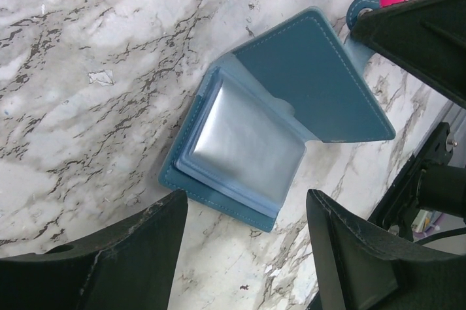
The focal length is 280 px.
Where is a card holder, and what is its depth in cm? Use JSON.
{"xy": [292, 81], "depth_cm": 17.2}
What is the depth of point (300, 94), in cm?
18.1
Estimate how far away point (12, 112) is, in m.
0.125
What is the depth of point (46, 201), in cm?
13.9
